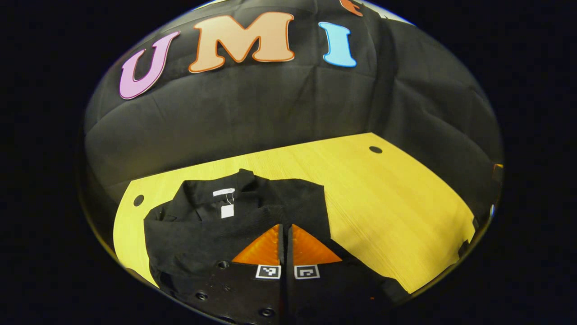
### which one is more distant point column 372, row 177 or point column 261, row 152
Point column 261, row 152

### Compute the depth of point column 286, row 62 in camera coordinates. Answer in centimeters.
33.8 cm

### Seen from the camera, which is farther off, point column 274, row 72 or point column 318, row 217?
Point column 274, row 72

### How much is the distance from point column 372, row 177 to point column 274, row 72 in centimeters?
44.9 cm

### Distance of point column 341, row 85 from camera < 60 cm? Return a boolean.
True

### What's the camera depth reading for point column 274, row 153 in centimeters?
45.3 cm

